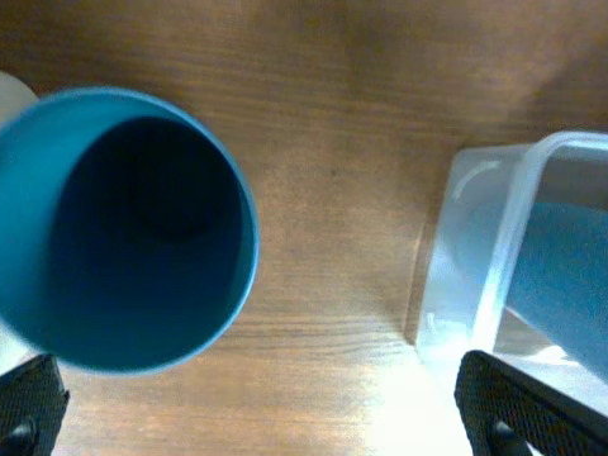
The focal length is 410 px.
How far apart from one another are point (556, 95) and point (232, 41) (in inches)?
9.07

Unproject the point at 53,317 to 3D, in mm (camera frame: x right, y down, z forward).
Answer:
(-92, 33, 142)

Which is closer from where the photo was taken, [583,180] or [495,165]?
[495,165]

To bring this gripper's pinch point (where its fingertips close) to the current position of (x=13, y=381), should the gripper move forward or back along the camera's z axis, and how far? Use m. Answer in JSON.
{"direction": "back", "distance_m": 0.023}

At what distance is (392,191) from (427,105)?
6.4 centimetres

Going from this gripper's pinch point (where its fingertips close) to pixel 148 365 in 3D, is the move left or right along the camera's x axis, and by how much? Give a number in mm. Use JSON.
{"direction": "left", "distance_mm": 41}

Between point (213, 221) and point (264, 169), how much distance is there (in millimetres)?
51

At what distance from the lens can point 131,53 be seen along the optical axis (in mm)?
259

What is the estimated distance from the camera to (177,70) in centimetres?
26.6

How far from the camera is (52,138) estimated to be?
137mm

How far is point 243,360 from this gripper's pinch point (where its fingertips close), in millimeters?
236

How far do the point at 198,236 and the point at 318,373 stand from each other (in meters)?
0.146

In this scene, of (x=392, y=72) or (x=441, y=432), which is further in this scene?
(x=441, y=432)

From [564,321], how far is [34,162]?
24.4cm

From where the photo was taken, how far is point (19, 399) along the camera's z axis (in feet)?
0.240

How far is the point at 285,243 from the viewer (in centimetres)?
30.2

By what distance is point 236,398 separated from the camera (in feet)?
1.060

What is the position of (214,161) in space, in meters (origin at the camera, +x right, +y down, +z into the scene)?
(-0.062, -0.046, 0.278)

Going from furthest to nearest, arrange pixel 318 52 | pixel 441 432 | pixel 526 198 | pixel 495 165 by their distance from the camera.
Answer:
pixel 441 432
pixel 318 52
pixel 495 165
pixel 526 198

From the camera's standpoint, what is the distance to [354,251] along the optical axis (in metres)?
0.311

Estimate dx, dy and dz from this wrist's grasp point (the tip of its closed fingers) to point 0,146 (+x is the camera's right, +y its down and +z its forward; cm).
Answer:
(-8.0, -5.8, 1.8)

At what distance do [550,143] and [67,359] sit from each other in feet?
0.740

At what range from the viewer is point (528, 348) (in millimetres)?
348

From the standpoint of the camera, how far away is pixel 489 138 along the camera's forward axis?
30.7 centimetres

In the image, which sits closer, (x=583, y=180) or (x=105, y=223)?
(x=105, y=223)

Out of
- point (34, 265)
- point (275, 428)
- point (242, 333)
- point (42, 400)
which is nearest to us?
point (42, 400)

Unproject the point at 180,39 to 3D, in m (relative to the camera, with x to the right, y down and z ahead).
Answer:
(-0.081, -0.123, 0.262)
